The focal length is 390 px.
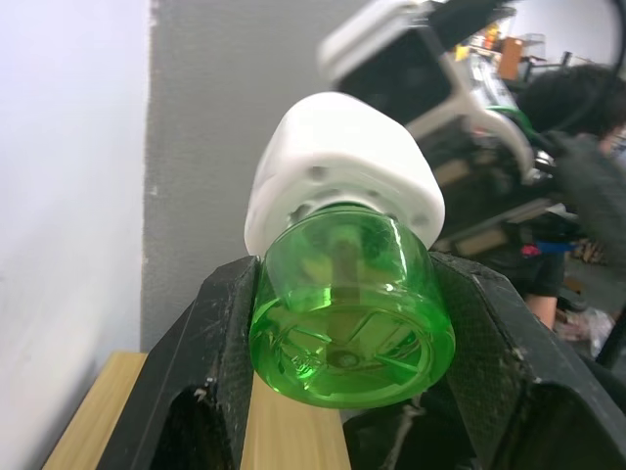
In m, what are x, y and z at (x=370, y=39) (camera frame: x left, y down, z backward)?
(-0.023, -0.075, -0.150)

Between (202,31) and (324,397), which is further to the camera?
(202,31)

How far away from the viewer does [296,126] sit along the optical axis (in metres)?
0.110

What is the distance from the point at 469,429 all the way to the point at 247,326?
0.047 metres

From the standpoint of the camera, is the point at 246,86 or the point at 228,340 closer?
the point at 228,340

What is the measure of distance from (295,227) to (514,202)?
11.9 cm

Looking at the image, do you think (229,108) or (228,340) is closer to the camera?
(228,340)

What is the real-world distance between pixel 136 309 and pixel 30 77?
1.518 feet

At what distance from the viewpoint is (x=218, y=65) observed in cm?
55.8

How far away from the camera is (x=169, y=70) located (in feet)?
1.804

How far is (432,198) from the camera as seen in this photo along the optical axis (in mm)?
102

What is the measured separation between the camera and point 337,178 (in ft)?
0.321

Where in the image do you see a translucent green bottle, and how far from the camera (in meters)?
[342,313], 0.075 meters

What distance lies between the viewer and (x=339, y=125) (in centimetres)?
10.5

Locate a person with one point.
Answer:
(577, 166)

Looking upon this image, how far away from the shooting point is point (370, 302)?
7.3cm

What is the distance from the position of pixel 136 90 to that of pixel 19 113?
0.286 metres

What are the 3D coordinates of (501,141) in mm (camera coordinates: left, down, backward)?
(-80, -39, -163)

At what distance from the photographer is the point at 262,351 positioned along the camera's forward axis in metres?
0.080
